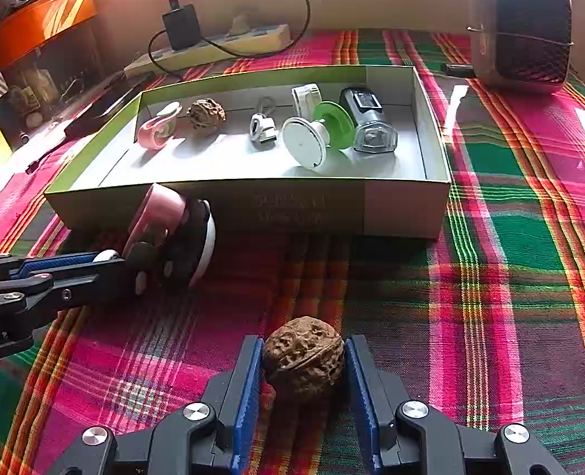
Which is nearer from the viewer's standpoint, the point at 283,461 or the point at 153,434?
the point at 153,434

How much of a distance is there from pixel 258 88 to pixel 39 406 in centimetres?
27.1

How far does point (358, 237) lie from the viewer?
0.539 feet

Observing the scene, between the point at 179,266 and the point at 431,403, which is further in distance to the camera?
the point at 179,266

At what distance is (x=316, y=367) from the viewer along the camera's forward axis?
0.340ft

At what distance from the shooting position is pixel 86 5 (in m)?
0.424

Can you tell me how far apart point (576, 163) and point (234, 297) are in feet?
0.847

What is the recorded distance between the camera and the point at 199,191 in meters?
0.160

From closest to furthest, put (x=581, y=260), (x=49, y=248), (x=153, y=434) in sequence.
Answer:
(x=153, y=434)
(x=581, y=260)
(x=49, y=248)

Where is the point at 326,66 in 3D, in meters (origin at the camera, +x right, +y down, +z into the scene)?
(0.025, -0.133, 0.240)

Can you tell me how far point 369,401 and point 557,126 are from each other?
0.295 metres

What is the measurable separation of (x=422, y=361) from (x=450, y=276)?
43 millimetres

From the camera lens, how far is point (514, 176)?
0.600 ft

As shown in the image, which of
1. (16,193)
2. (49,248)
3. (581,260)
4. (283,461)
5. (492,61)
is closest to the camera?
(283,461)

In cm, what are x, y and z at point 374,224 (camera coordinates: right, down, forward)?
(3.8, -0.6, 15.7)

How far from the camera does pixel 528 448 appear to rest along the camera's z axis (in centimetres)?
5.3

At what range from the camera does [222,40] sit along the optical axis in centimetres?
42.9

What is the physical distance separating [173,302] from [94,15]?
63.5 centimetres

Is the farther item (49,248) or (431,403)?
(49,248)

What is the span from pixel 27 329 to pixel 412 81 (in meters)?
0.276

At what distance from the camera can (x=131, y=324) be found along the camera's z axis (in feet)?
0.493

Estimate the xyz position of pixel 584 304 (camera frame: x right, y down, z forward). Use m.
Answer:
(0.140, 0.029, 0.116)

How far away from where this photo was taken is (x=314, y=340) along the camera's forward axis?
108 millimetres
